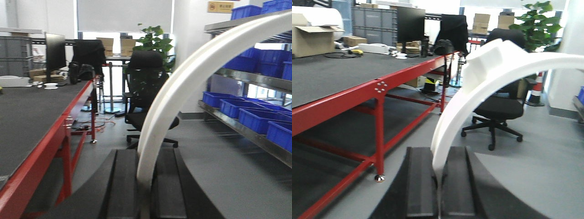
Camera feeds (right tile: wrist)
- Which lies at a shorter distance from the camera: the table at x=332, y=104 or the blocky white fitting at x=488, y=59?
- The blocky white fitting.
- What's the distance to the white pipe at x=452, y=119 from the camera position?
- 0.09 meters.
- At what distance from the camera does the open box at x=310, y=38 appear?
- 1.92 meters.
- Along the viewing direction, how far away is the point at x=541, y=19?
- 3.09 meters.
